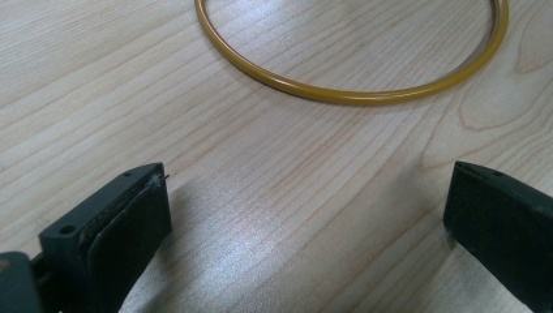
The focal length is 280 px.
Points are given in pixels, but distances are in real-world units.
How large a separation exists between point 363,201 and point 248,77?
0.223 feet

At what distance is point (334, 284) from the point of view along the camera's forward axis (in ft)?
0.272

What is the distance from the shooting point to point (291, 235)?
0.294 feet

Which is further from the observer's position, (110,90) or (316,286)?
(110,90)

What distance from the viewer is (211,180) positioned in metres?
0.098

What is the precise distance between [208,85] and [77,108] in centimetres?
5.3

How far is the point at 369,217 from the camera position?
0.092 meters

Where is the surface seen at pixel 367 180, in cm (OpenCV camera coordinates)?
(3.2, 0.9, 9.8)

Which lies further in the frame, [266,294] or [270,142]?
[270,142]

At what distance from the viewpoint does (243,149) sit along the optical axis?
0.341 feet

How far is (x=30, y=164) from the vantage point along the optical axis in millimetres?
102

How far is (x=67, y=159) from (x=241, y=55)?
80mm

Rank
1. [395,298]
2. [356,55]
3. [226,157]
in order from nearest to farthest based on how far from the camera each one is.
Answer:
1. [395,298]
2. [226,157]
3. [356,55]

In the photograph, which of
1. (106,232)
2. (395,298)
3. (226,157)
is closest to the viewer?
(106,232)

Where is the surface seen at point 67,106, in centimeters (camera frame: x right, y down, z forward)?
(-8.5, -2.0, 11.4)

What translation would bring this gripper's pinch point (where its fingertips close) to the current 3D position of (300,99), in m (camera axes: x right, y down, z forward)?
(0.000, -0.029, 0.001)

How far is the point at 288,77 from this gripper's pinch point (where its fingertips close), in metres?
0.041

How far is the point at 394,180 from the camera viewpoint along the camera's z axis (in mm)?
98

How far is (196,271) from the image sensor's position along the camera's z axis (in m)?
0.085

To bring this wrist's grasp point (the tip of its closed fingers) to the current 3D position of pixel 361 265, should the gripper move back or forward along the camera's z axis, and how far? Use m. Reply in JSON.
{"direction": "back", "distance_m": 0.027}

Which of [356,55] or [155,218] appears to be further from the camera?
[356,55]

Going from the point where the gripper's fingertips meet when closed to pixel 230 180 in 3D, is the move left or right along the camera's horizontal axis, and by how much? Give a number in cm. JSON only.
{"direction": "left", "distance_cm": 2.6}

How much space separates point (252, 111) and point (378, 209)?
2.31 inches

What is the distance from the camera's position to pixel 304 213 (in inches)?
3.66

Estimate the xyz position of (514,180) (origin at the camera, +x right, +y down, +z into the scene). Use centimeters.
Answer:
(5.5, 0.6, 6.5)

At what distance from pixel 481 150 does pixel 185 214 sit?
0.108 metres

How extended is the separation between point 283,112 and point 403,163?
0.048 metres
